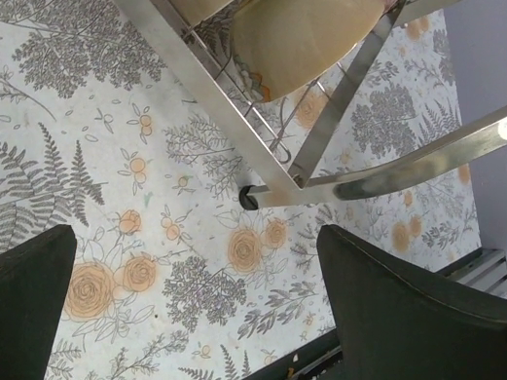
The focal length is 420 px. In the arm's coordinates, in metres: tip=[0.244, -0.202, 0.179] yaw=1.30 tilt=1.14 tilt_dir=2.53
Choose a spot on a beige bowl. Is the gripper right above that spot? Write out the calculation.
Beige bowl: at (307, 16)
Where the gripper would land: (55, 233)
Error right in the image ≈ 0.115 m
Error up in the image ≈ 0.140 m
Image right, in the arm's axes = (cos(yaw), sin(yaw)) = (cos(1.30), sin(1.30)) = (0.267, 0.964)
Image up, in the arm's axes = (-sin(yaw), cos(yaw)) = (-0.964, 0.267)
Move = error right × image right + error up × image up = 0.115 × (0.267, 0.964) + 0.140 × (-0.964, 0.267) = (-0.104, 0.148) m
Goal = tip + move = (0.244, -0.202) + (-0.104, 0.148) = (0.140, -0.054) m
Length of the move = √((-0.104)² + 0.148²) = 0.181 m
Lined up (within 0.02 m)? 0.181 ≥ 0.02, so no
